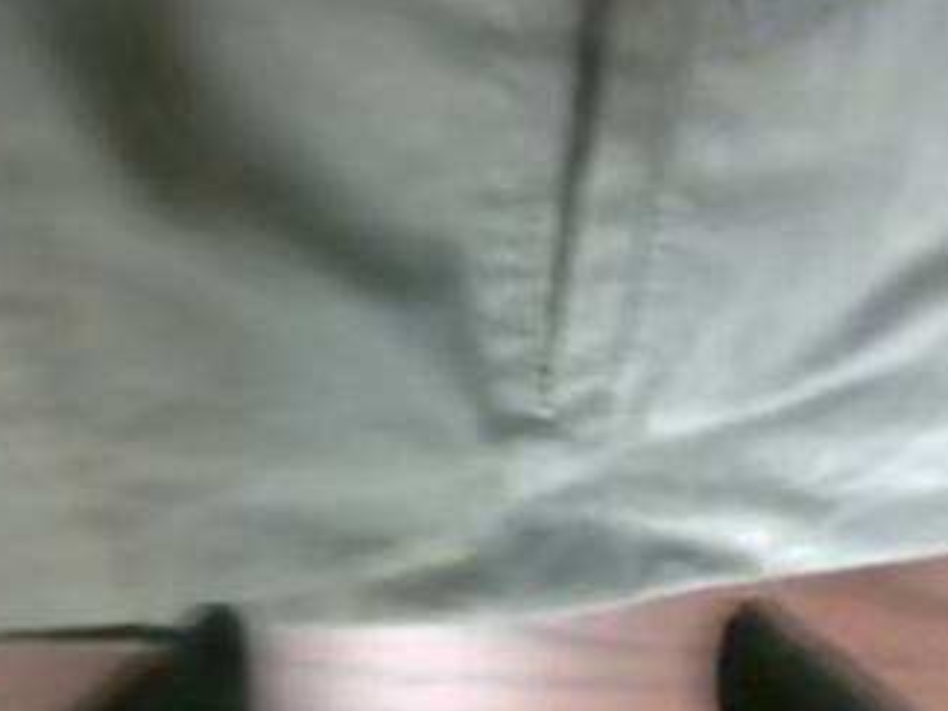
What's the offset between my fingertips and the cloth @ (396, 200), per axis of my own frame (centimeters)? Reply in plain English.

In gripper coordinates, the offset from the fingertips to the cloth @ (396, 200) is 1.2 centimeters to the left, 2.4 centimeters up and 6.7 centimeters forward.

